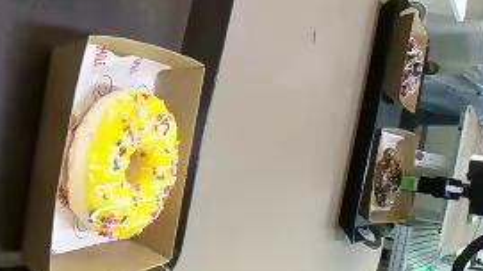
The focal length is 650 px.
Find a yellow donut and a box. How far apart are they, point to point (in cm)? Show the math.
Yellow donut: pixel (125, 141), depth ≈ 37.7 cm
Box: pixel (113, 259), depth ≈ 39.9 cm
Offset in the image plane ≈ 7.5 cm
Depth offset = 39.9 − 37.7 = 2.2 cm
Distance = √(offset in the image plane² + depth offset²) = √(7.5² + 2.2²) = 7.8 cm
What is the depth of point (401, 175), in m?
1.074
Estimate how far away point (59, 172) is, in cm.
33.1
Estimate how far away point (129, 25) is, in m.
0.407
